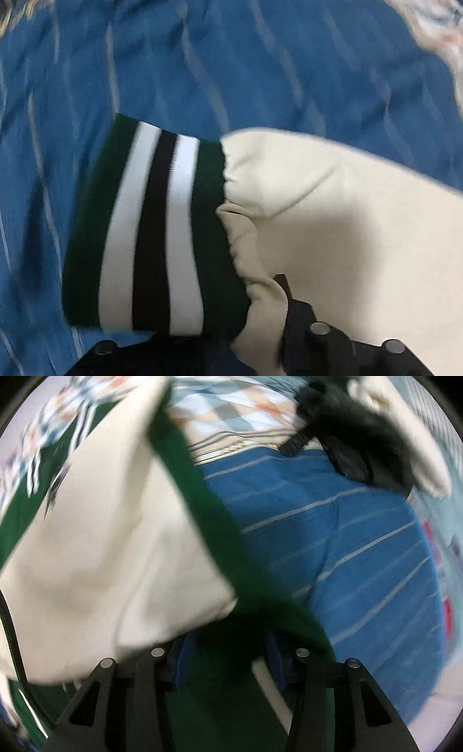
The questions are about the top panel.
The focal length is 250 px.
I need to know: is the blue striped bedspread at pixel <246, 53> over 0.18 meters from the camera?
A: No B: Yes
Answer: A
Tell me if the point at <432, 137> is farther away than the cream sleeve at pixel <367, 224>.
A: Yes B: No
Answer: A
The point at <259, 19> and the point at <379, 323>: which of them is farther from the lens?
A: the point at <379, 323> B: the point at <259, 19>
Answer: B
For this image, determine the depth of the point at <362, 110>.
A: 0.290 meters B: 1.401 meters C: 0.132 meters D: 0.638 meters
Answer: C
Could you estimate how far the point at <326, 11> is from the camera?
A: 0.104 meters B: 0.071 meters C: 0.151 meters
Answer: C
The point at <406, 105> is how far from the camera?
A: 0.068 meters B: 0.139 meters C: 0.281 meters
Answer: B
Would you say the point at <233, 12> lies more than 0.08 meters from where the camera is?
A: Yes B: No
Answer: A
